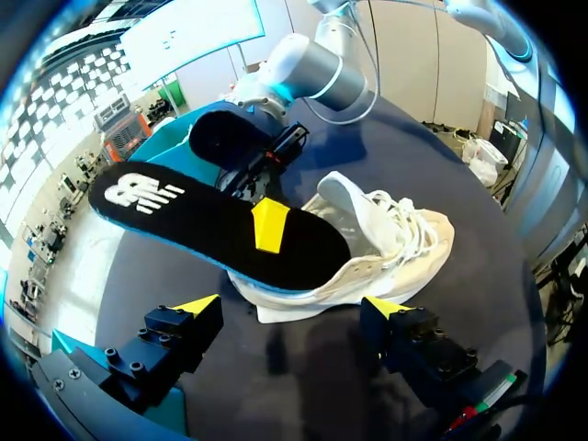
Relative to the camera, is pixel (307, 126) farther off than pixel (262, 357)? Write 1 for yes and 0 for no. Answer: 1
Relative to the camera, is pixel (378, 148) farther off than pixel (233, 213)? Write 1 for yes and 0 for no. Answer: 1
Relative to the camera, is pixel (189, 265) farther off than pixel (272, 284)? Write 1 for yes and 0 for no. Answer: 1
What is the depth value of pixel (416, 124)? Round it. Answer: 48 centimetres
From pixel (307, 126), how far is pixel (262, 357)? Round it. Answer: 60 centimetres
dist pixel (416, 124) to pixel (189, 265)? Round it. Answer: 74 centimetres
